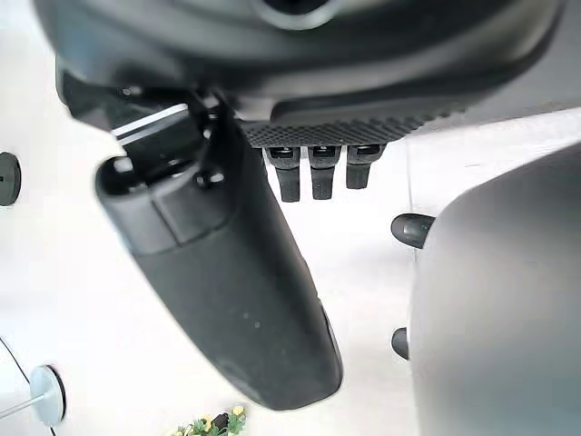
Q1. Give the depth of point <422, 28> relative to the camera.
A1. I'd estimate 4.2cm.

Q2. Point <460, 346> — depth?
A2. The camera is 6.5cm from point <460, 346>.

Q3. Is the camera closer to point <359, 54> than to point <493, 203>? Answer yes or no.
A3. yes

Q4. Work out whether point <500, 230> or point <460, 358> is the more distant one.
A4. I think point <500, 230>.

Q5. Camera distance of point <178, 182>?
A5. I'd estimate 5.3cm.

